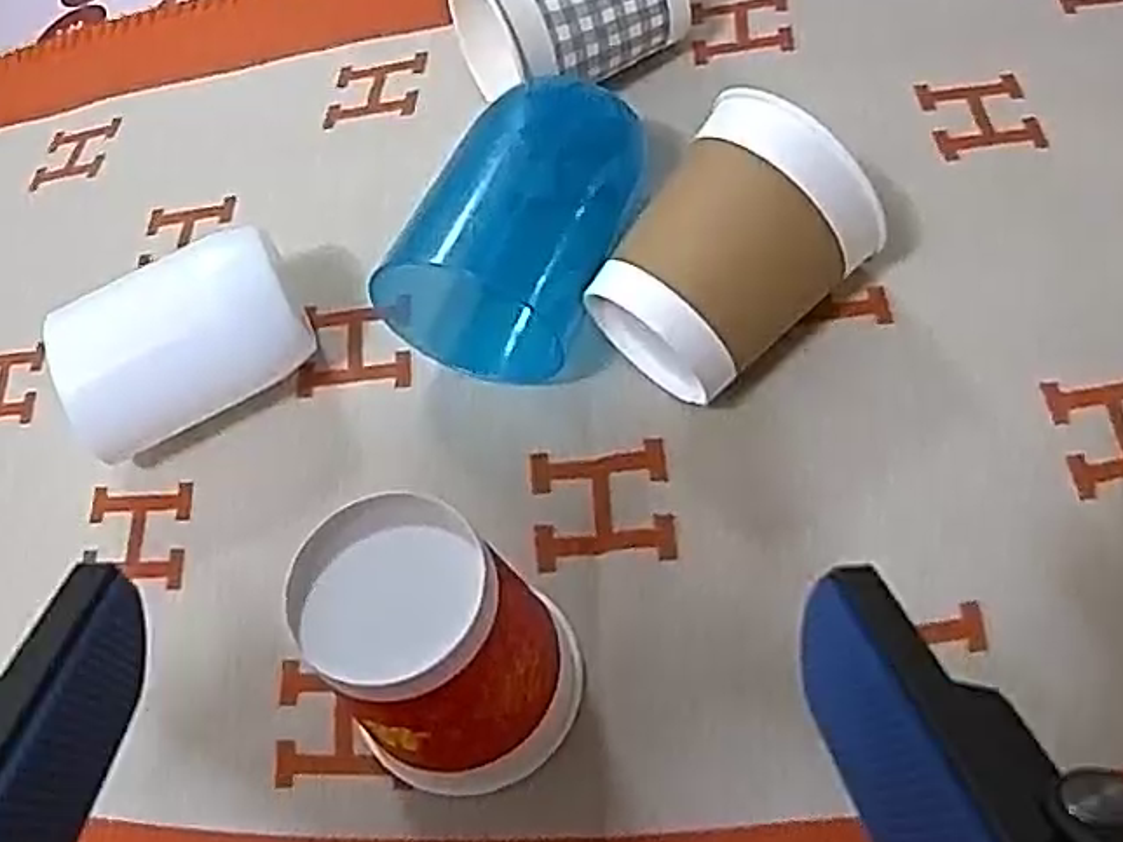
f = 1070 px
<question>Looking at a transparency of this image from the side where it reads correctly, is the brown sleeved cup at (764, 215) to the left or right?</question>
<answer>Right.</answer>
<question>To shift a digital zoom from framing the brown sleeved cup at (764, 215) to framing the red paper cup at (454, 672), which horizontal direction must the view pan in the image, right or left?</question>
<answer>Left.</answer>
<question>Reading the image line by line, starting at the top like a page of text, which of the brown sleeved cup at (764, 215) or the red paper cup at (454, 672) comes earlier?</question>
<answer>The brown sleeved cup.</answer>
